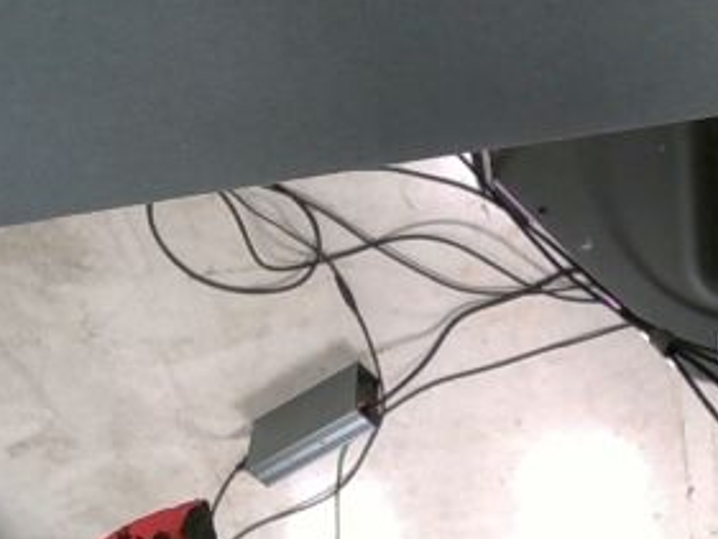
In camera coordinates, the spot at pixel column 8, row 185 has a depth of 0.234 m.
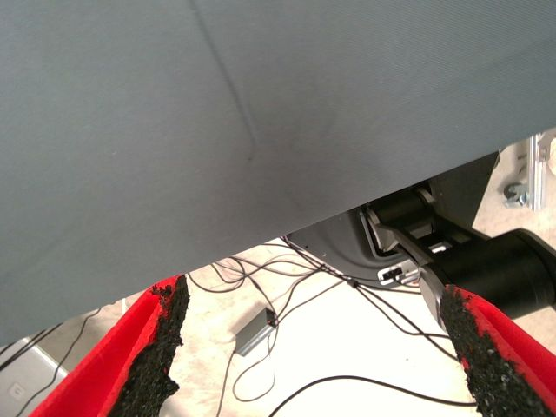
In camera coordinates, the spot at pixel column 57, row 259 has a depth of 0.245 m.
